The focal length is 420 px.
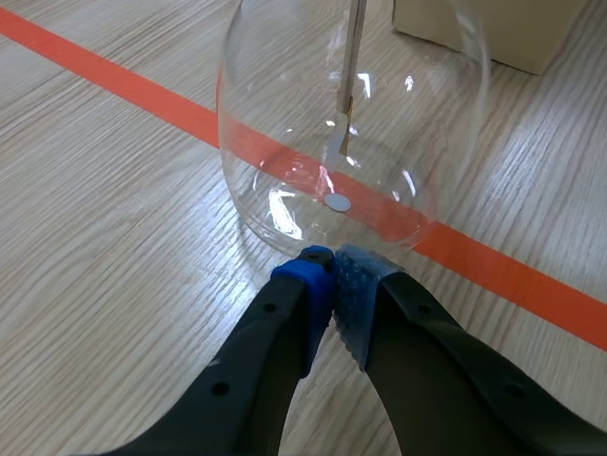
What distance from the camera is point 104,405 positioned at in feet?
0.456

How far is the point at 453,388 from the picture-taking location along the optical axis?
0.289 feet

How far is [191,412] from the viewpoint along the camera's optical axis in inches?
2.91

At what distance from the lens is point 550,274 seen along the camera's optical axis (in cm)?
17.0

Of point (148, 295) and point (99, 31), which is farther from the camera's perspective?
point (99, 31)

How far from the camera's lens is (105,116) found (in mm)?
223

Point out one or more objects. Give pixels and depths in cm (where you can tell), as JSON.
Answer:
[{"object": "flask", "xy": [278, 124], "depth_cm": 21.9}, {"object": "thin rod", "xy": [352, 60]}]

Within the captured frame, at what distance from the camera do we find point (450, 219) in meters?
0.186

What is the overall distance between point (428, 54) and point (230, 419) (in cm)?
25.0

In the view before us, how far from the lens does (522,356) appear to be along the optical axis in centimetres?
15.0

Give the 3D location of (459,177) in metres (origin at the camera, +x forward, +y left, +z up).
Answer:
(0.200, -0.075, 0.024)

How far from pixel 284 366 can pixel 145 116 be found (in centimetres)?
17.2

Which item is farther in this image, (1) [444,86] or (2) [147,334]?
(1) [444,86]

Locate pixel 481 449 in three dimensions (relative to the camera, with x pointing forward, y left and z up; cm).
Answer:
(7.8, -3.5, -4.3)

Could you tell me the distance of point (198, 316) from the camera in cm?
15.8

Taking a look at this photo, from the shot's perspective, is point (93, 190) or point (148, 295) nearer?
point (148, 295)

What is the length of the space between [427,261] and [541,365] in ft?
0.184

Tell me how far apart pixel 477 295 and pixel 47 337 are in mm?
167
